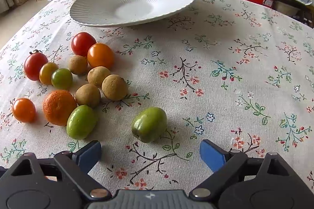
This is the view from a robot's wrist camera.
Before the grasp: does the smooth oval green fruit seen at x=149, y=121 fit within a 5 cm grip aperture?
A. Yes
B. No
A
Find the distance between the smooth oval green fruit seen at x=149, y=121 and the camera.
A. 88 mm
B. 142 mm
B
